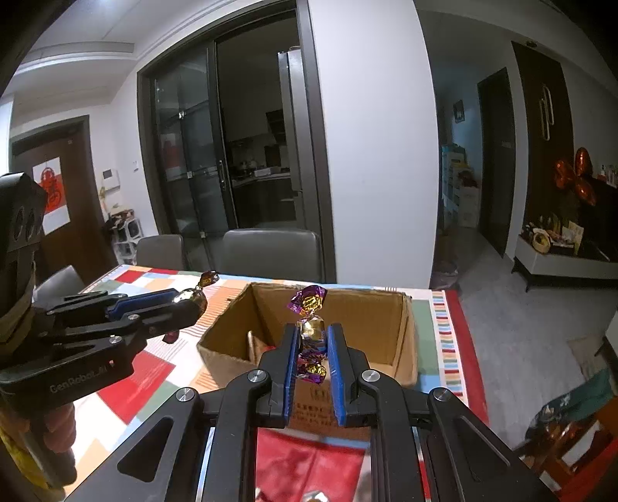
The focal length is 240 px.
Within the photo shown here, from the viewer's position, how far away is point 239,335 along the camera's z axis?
318 mm

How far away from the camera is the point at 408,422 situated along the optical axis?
54mm

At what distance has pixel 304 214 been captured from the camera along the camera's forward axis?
1.63 m

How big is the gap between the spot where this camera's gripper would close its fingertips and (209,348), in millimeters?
183

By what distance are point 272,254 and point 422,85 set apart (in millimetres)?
1095

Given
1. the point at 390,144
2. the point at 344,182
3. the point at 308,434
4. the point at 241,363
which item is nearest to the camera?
the point at 241,363

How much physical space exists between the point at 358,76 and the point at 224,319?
49.00 inches

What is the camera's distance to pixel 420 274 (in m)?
1.33

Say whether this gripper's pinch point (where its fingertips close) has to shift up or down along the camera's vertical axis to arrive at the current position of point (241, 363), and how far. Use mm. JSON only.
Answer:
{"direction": "down", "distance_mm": 59}

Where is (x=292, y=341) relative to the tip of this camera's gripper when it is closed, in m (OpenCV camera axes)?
(-0.010, -0.003, -0.028)

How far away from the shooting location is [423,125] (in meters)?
0.94

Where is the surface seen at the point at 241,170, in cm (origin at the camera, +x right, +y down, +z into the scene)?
(-115.9, -157.2, 355.9)

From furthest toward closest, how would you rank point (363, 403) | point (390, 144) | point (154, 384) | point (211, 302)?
point (390, 144) → point (211, 302) → point (154, 384) → point (363, 403)

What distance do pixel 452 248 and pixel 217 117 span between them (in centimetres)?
256.0

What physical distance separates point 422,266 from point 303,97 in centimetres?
122.2

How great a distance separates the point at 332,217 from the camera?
4.361 feet

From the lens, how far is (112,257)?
68.68 inches

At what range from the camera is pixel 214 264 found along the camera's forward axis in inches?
75.61

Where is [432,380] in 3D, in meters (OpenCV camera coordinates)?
(0.190, 0.183, 0.314)

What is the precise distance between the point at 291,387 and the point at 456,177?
365.1 centimetres

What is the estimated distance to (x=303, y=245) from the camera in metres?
0.69

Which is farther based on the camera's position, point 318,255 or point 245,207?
point 245,207

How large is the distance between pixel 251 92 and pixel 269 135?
2.694 feet

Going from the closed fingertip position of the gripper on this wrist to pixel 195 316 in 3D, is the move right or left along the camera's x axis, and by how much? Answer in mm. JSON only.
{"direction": "left", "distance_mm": 78}

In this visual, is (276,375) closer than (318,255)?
Yes

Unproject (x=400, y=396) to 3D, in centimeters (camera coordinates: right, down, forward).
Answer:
(2.9, 4.3, 6.7)

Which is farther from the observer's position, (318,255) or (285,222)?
(285,222)
